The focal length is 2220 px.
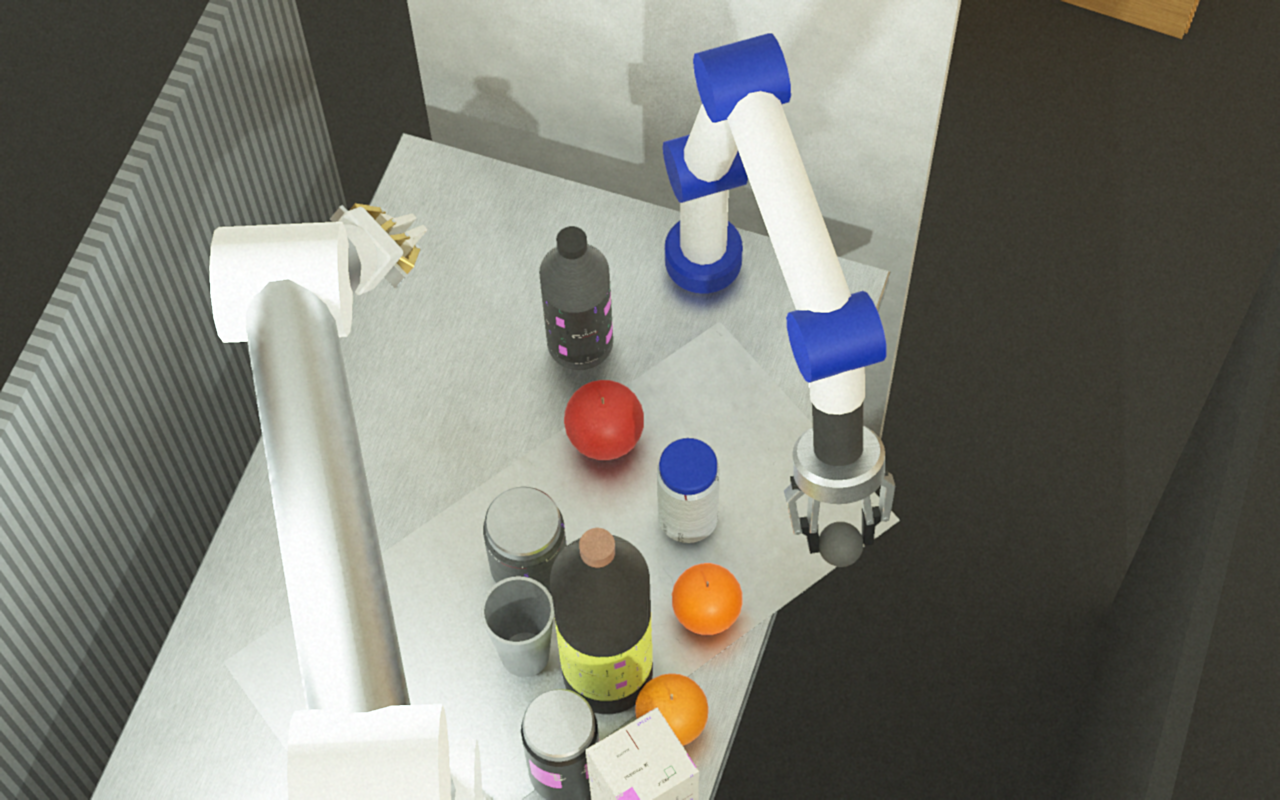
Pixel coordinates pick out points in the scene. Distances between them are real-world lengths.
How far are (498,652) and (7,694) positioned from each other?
46.9 centimetres

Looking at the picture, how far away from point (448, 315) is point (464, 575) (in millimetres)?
298

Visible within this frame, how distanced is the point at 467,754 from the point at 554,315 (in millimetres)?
498

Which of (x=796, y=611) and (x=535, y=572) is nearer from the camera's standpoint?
(x=535, y=572)

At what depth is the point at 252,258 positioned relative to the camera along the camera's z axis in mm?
1885

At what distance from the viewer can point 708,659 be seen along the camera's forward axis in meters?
2.158

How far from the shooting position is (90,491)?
85.06 inches

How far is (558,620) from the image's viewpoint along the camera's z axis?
77.79 inches

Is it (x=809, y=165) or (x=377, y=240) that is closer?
(x=377, y=240)

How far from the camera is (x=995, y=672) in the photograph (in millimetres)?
2865

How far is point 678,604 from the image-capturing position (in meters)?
2.133

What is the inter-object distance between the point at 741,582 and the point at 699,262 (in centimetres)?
35.0

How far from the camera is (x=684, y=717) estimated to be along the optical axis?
206.9 centimetres

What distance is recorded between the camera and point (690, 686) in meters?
2.085

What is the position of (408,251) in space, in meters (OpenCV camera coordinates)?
(-0.219, -0.140, 2.093)

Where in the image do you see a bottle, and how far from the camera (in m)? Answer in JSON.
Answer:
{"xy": [603, 620], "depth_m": 1.923}

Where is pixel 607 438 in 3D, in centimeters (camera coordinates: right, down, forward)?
(-3.2, 3.8, 220.1)

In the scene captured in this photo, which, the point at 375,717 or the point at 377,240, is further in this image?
the point at 377,240
